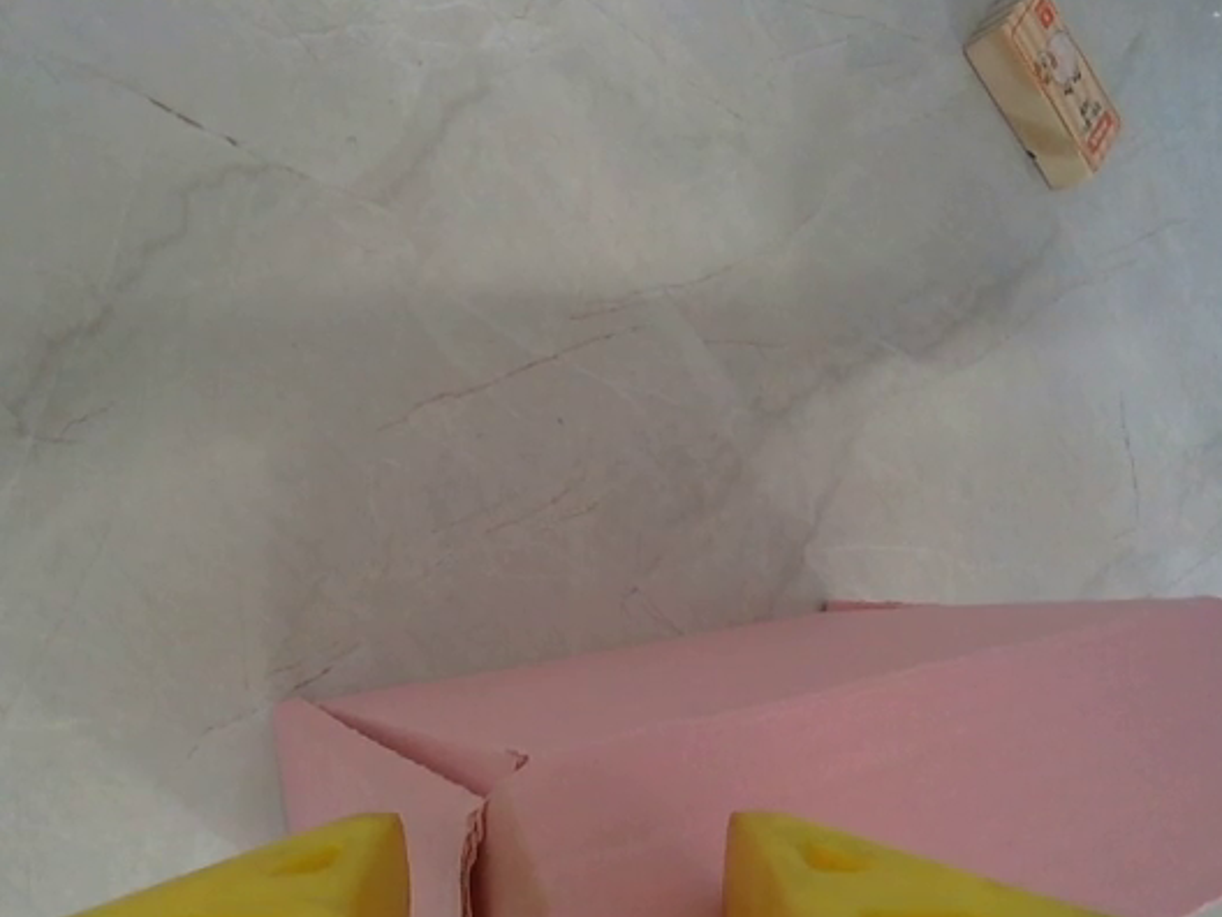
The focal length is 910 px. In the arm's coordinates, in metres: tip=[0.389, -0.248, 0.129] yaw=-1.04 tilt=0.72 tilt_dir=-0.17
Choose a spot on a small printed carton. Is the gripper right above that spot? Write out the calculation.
Small printed carton: pixel (1044, 82)
Spot straight below the gripper: (563, 863)
Gap right in the picture ≈ 0.225 m
Gap up in the picture ≈ 0.187 m
Picture right, in the arm's axes = (cos(yaw), sin(yaw)) = (cos(-1.04), sin(-1.04)) = (0.506, -0.862)
Picture up, in the arm's axes = (-sin(yaw), cos(yaw)) = (0.862, 0.506)
Move = gap right * picture right + gap up * picture up = 0.225 * (0.506, -0.862) + 0.187 * (0.862, 0.506) = (0.275, -0.099) m
Goal = tip + move = (0.389, -0.248) + (0.275, -0.099) = (0.664, -0.347) m
Distance to move = sqrt(0.275^2 + (-0.099)^2) = 0.292 m
Lined up (within 0.02 m)? 0.292 >= 0.02, so no
